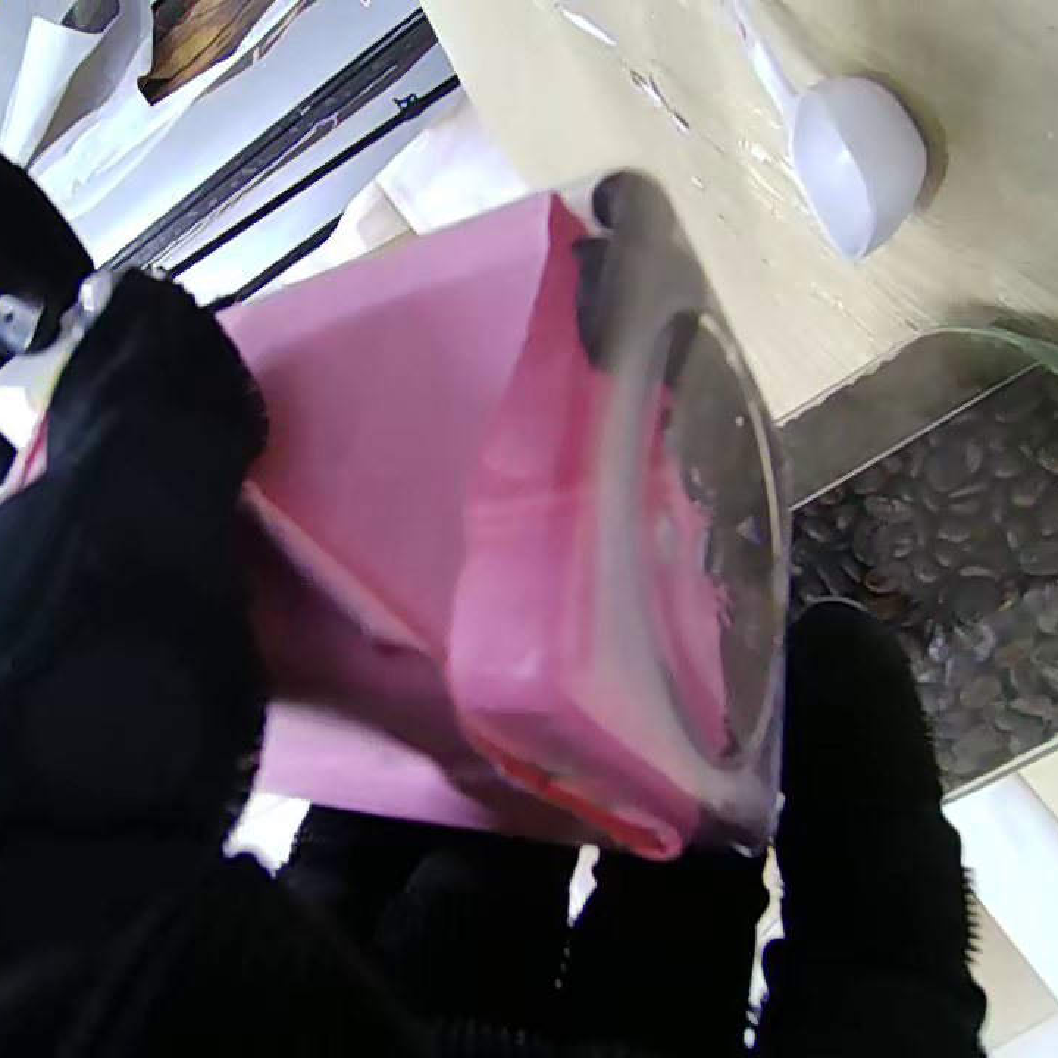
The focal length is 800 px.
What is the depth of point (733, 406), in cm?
9.5
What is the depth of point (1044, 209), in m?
0.189
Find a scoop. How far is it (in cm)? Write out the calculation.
Position in the image: (860, 152)
Opposite edges: (788, 132), (886, 88)
Apparent span = √((886 − 788)² + (132 − 88)²) = 107 px
Real span ≈ 2.9 cm
Depth = focal length × real span / apparent span = 800 × 2.9 / 107 = 21.7 cm
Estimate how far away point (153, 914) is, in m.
0.051
